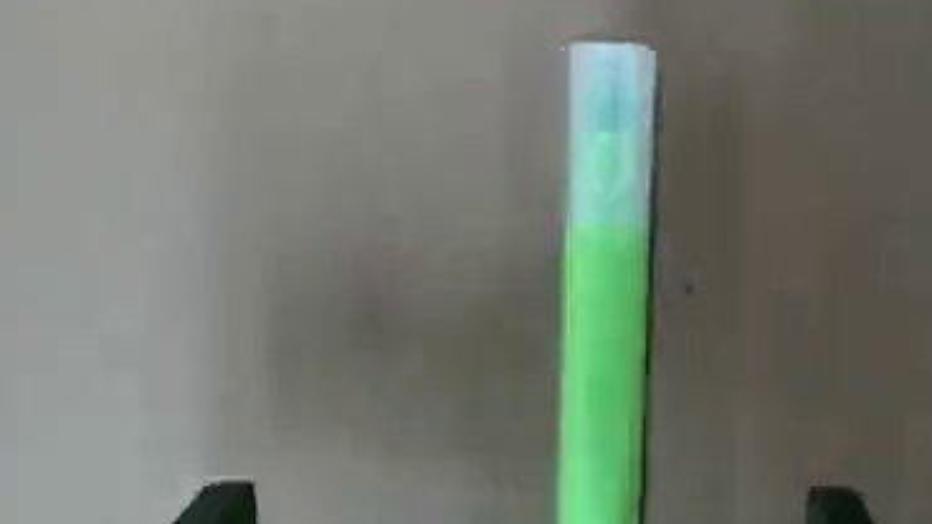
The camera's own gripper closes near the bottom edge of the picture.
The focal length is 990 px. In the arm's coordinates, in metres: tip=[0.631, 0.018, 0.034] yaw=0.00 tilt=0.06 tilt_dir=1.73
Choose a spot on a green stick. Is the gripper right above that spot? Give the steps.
Green stick: pixel (611, 72)
Spot straight below the gripper: (549, 446)
Offset right in the image: about 0.012 m
Offset up in the image: about 0.070 m
Image right, in the arm's axes = (cos(yaw), sin(yaw)) = (cos(0.00), sin(0.00)) = (1.000, 0.000)
Image up, in the arm's axes = (-sin(yaw), cos(yaw)) = (0.000, 1.000)
Move = offset right * image right + offset up * image up = 0.012 * (1.000, 0.000) + 0.070 * (0.000, 1.000) = (0.012, 0.070) m
Target = tip + move = (0.631, 0.018) + (0.012, 0.070) = (0.643, 0.088) m
Distance to move = sqrt(0.012^2 + 0.070^2) = 0.071 m
Lined up (within 0.02 m)? 0.071 >= 0.02, so no
